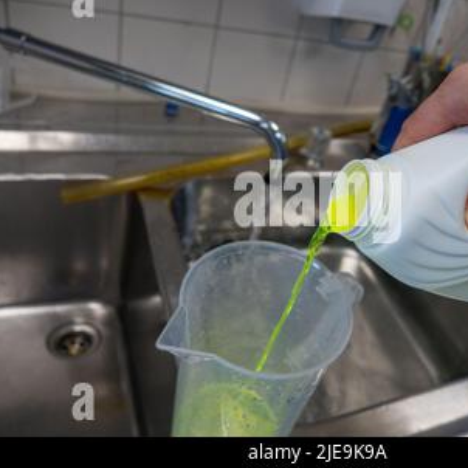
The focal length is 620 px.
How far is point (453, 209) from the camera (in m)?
0.38
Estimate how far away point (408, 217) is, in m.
0.38
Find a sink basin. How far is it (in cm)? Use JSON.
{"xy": [403, 341], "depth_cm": 69.9}
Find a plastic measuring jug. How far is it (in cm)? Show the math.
Position in the image: (242, 337)
Edge pixels: (189, 434), (304, 253)
Apparent size = sqrt((304 - 189)^2 + (434 - 253)^2) = 214 px
Real size ≈ 15.5 cm
Distance from the camera = focal length * real size / apparent size = 620 * 15.5 / 214 = 44.9 cm
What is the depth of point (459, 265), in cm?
40.1
